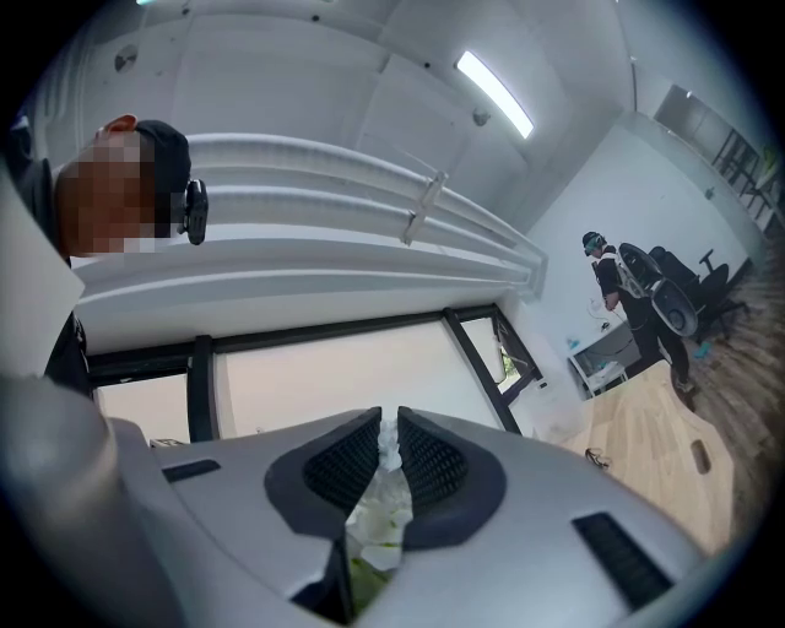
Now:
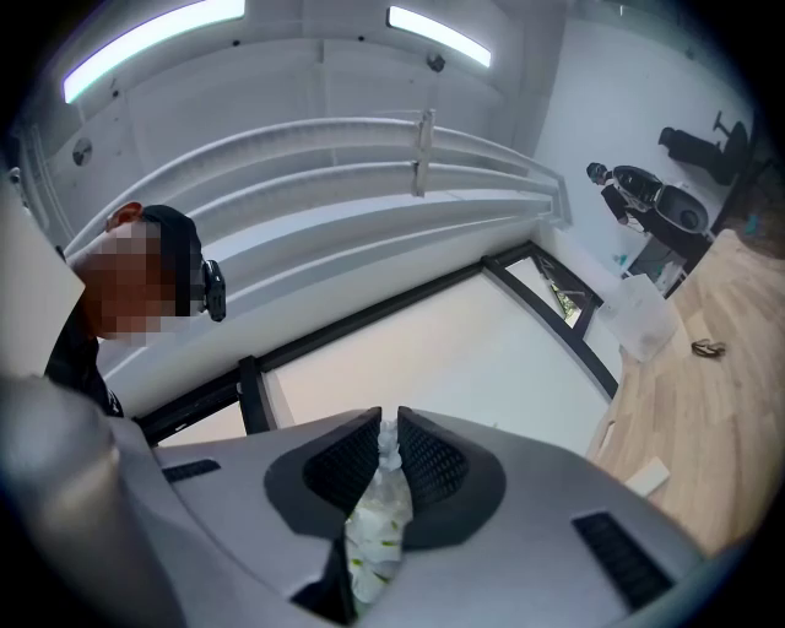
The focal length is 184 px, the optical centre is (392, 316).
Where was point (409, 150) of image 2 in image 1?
[412, 202]
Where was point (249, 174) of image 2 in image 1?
[261, 176]
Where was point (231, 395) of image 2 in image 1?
[180, 366]
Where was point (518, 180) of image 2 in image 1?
[503, 251]
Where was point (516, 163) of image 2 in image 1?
[507, 236]
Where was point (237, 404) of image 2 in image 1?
[184, 376]
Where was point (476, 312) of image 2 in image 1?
[422, 355]
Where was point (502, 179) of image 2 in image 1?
[488, 247]
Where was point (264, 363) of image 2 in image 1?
[218, 345]
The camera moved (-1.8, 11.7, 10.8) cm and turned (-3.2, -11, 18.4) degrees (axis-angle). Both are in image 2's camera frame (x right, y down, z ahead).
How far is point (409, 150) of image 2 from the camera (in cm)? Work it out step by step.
Same point in image 1: (412, 202)
Lens distortion: too large to triangulate
Depth by eye ≈ 68.7 cm
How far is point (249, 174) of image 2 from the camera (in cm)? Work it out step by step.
Same point in image 1: (261, 176)
Lens distortion: too large to triangulate
Depth by eye ≈ 45.5 cm
